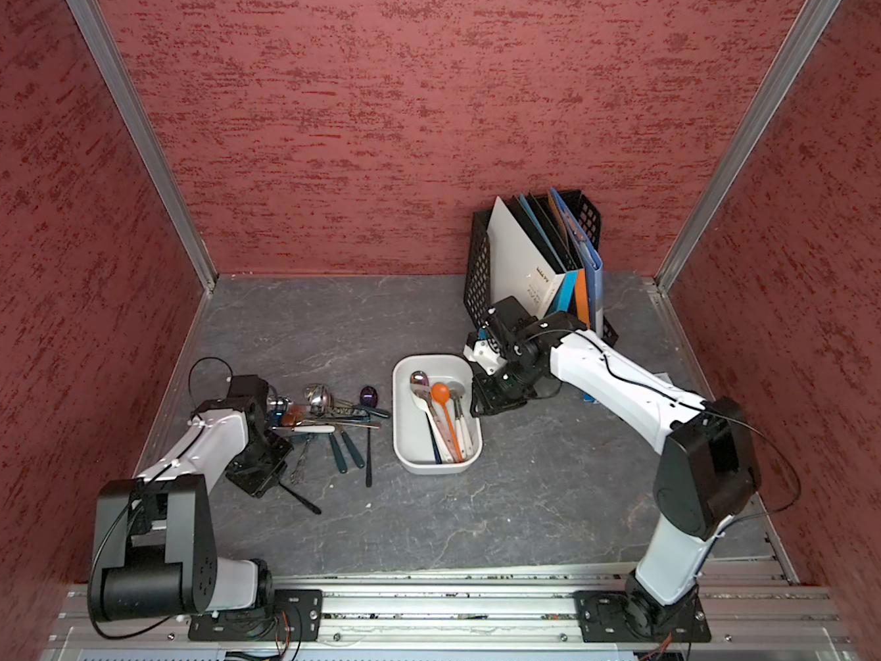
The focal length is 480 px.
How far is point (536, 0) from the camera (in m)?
0.78
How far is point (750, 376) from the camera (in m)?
0.96
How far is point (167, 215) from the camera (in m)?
1.07
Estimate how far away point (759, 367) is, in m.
0.93
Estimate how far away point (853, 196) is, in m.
0.74
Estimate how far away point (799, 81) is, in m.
0.84
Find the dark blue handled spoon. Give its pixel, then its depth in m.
(419, 379), 1.014 m
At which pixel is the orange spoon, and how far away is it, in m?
(440, 392), 0.996 m
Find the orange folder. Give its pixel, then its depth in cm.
(582, 287), 87.4 cm
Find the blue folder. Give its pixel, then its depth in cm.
(594, 266), 84.5 cm
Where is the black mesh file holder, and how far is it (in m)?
(588, 207), 1.017 m
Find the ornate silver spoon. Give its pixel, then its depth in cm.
(297, 477), 89.7 cm
